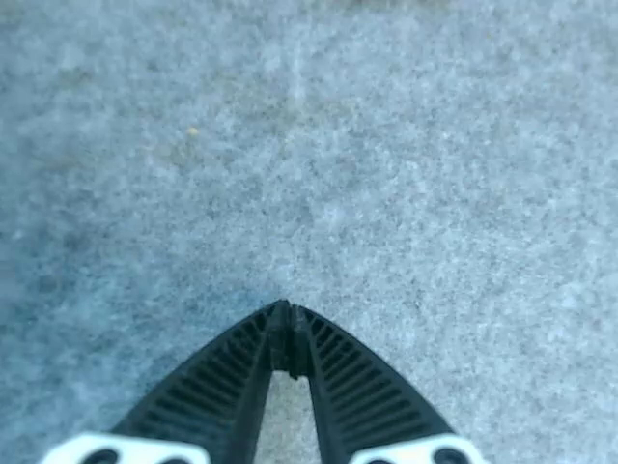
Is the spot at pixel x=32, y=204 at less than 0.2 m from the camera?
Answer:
Yep.
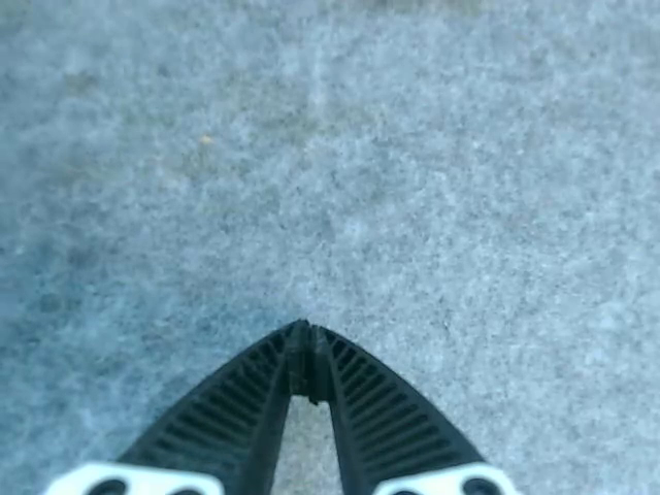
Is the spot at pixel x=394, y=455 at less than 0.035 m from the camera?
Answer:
Nope.
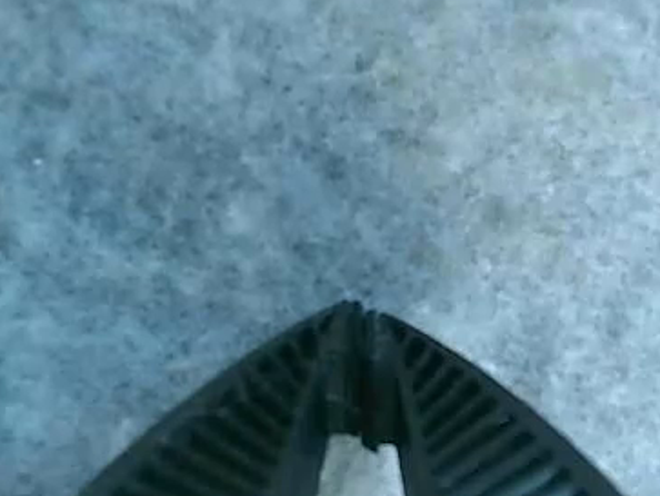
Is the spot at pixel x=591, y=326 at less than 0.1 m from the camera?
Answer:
Nope.
